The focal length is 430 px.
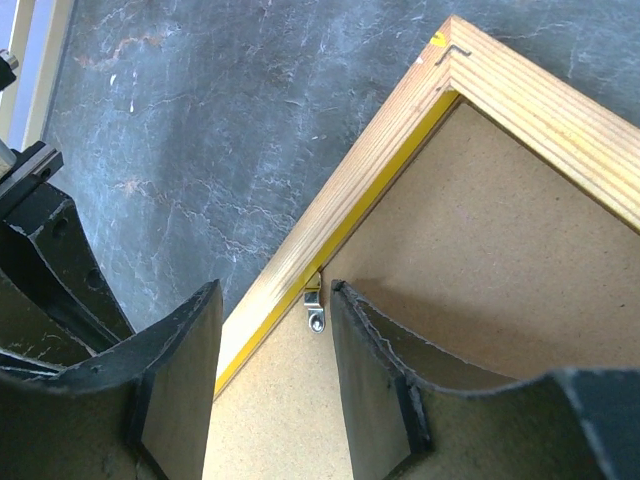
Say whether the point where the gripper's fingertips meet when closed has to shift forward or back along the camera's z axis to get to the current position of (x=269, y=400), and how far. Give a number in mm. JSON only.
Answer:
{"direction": "forward", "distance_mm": 29}

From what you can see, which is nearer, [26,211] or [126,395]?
[126,395]

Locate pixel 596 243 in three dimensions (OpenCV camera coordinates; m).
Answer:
(0.065, 0.001, 0.108)

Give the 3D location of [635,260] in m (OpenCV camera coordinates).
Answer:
(0.071, 0.005, 0.104)

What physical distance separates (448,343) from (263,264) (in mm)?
96

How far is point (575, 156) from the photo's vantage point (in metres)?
0.10

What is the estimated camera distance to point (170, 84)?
0.861 ft

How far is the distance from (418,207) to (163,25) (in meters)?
0.23

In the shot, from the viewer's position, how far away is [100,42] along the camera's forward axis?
341mm

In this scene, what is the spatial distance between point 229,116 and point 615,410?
213 mm

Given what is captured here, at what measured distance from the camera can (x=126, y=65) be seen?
1.004 ft

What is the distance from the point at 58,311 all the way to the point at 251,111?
12.4cm

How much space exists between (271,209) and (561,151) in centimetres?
12.0

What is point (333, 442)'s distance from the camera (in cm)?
15.6

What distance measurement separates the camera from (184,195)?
9.65 inches

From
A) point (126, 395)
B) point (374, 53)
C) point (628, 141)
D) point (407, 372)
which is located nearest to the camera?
point (126, 395)

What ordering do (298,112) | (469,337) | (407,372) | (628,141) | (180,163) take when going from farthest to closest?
(180,163) → (298,112) → (469,337) → (628,141) → (407,372)

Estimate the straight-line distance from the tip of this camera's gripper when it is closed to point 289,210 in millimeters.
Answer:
51

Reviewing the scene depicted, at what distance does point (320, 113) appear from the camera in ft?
0.59

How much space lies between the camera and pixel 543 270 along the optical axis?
11.5 centimetres

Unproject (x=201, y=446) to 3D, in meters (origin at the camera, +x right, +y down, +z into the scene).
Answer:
(-0.029, 0.051, 0.103)

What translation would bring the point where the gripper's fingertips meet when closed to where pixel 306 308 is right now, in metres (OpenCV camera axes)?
(0.010, 0.009, 0.018)

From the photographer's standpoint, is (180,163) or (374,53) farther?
(180,163)

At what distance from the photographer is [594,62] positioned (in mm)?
119

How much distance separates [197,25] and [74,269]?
0.536ft

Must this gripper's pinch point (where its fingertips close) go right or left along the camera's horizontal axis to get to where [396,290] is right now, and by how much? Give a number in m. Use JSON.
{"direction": "right", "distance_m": 0.040}

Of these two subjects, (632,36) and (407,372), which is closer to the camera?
(407,372)
